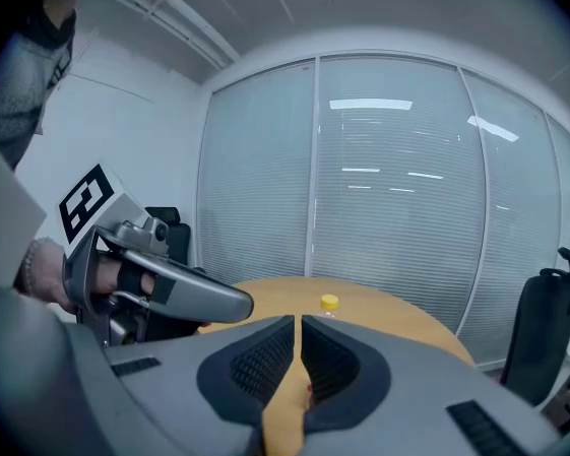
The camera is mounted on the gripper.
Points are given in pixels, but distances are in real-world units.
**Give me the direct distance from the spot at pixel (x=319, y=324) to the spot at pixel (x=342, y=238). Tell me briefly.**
~85.1 centimetres

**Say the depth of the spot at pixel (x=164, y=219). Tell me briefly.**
Close to 120.9 centimetres.

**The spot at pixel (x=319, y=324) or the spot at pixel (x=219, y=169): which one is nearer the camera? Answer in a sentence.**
The spot at pixel (x=319, y=324) is closer to the camera.

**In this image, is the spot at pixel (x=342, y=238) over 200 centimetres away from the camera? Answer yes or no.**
no

